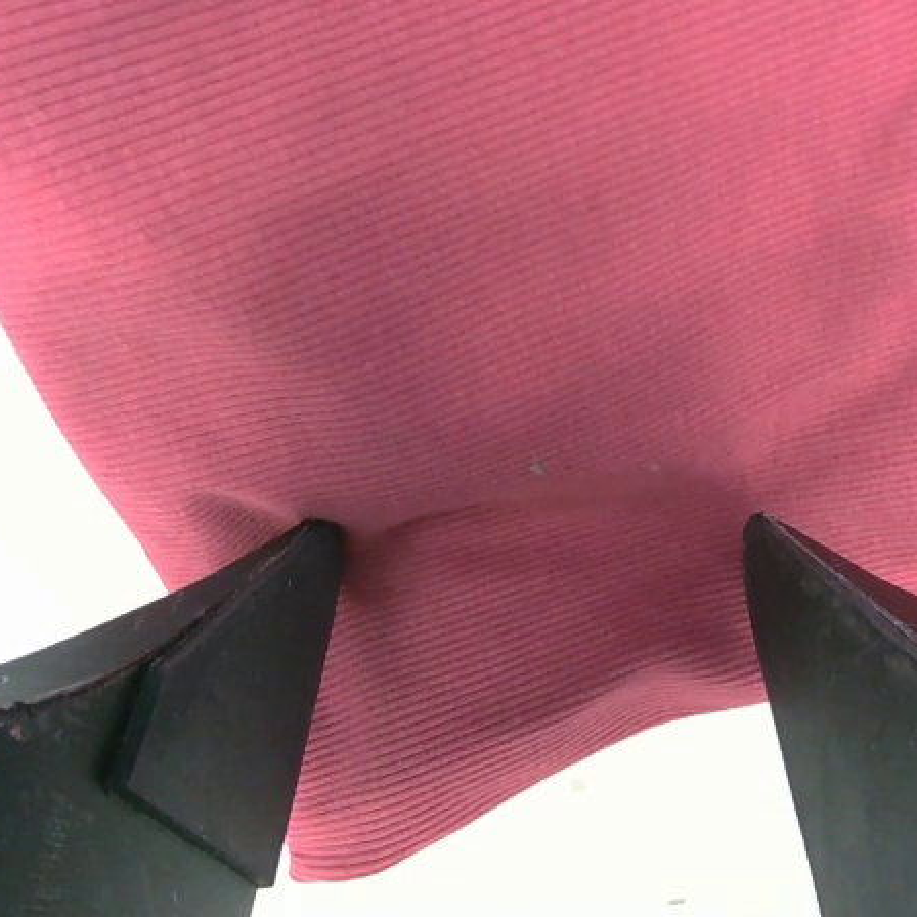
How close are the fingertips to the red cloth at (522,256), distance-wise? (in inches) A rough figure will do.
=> 2 inches, roughly.
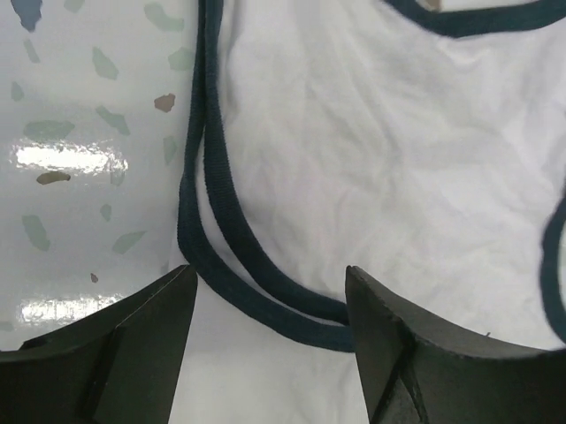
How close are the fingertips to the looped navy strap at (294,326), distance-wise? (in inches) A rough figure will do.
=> 3 inches, roughly.
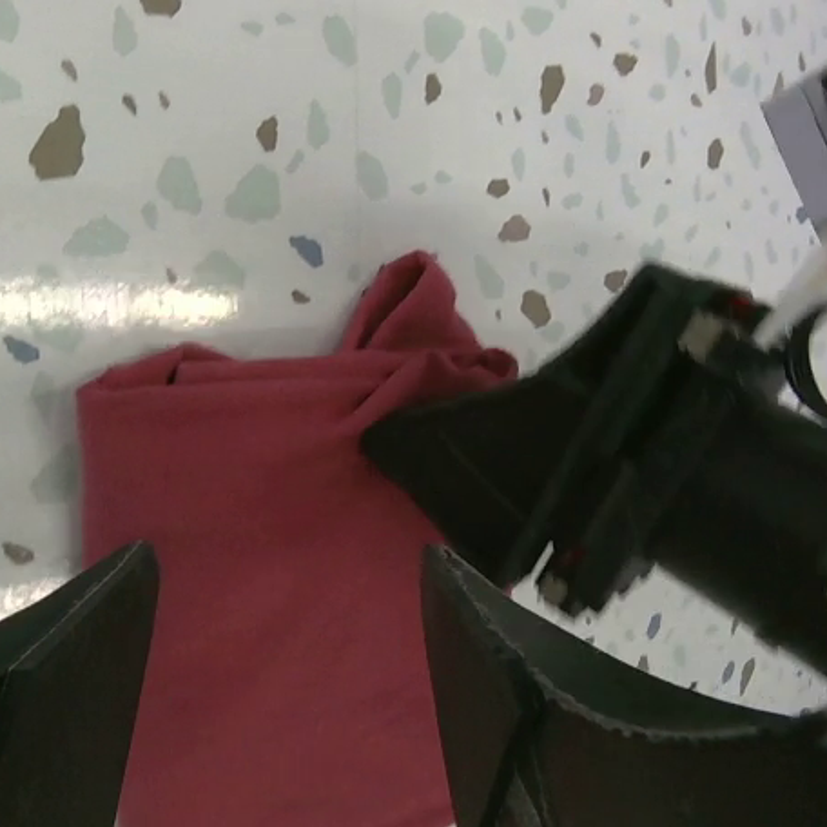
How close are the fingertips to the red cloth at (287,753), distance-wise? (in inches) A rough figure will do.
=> 6 inches, roughly.
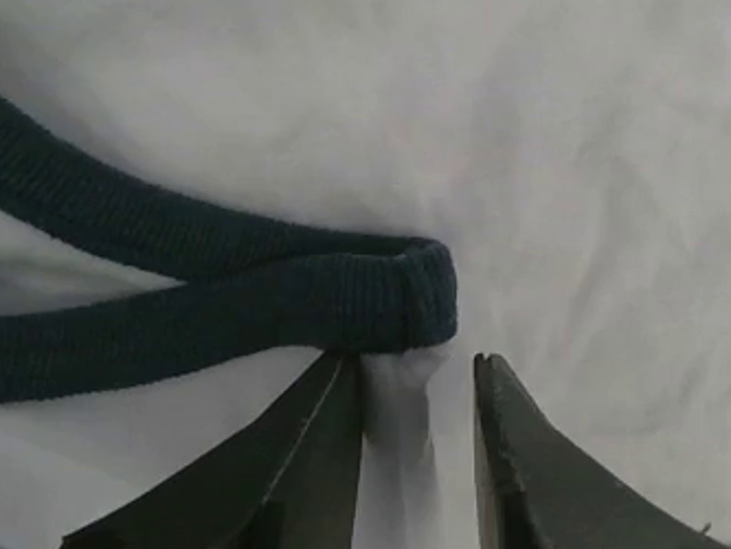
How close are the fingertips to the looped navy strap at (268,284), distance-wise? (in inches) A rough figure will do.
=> 1 inch, roughly.
